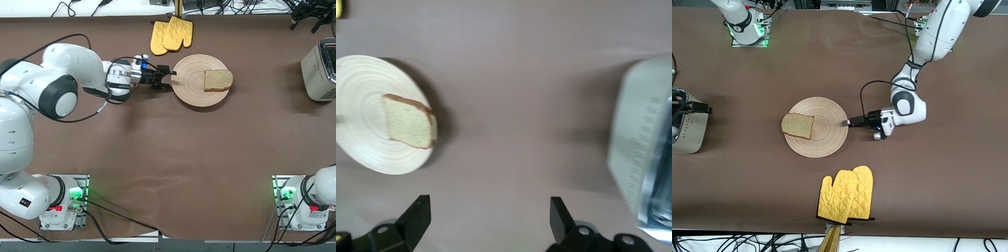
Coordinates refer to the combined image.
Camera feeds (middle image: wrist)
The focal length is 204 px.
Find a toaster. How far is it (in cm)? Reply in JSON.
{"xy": [646, 157], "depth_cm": 26.1}
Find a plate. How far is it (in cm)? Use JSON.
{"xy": [367, 89], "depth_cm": 48.0}
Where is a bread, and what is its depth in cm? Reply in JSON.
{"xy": [410, 129], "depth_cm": 46.8}
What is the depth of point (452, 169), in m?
0.535
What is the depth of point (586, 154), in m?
0.450
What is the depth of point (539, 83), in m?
0.414
